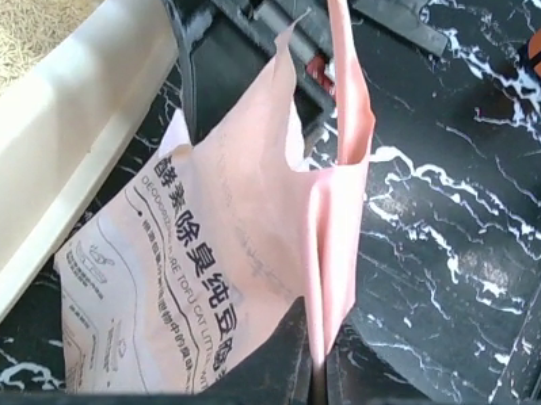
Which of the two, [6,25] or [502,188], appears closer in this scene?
[6,25]

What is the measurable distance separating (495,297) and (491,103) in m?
0.176

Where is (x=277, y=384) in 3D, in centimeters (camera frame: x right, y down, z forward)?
(0.1, 2.9, 8.3)

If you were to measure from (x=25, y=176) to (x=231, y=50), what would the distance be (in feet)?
0.384

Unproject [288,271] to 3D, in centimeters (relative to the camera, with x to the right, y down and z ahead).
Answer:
(0.5, 1.9, 14.2)

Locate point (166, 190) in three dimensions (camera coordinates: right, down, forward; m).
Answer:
(-0.039, -0.004, 0.205)

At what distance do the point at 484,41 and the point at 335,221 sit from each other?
0.444 meters

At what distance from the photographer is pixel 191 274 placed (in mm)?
185

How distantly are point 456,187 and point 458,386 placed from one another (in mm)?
163

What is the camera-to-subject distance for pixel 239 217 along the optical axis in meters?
0.161

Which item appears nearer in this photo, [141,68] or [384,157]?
[141,68]

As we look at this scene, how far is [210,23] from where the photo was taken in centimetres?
21.3

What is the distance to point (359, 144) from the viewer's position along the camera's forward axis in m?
0.121

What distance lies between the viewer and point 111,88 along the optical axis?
11.62 inches

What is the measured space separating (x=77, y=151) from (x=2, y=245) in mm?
60

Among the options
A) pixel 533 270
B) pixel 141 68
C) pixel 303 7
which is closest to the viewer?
pixel 303 7

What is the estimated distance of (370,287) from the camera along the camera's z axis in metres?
0.396

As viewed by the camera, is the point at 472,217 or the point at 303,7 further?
the point at 472,217

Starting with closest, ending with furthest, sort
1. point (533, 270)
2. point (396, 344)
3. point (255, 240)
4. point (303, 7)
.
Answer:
point (255, 240) < point (303, 7) < point (396, 344) < point (533, 270)

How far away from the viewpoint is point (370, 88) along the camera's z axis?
0.446m

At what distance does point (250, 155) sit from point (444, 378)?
0.304 metres

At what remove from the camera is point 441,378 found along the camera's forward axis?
0.385m

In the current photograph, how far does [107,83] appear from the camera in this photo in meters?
0.289
